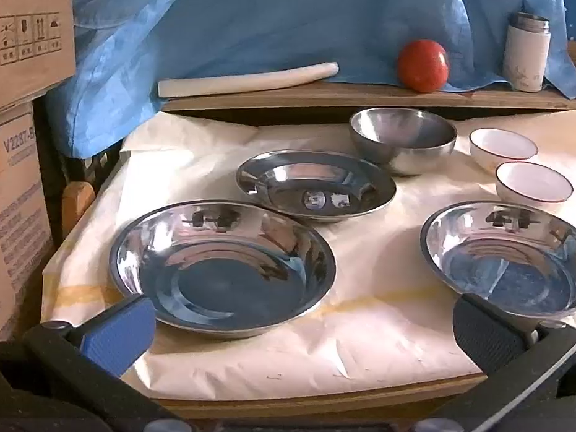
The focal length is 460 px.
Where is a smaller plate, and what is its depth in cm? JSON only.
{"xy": [315, 184], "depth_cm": 52.0}
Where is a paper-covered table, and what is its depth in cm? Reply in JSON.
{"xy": [361, 348], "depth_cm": 29.4}
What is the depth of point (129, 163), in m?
0.460
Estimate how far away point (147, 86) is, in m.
0.520
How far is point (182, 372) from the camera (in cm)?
26.4
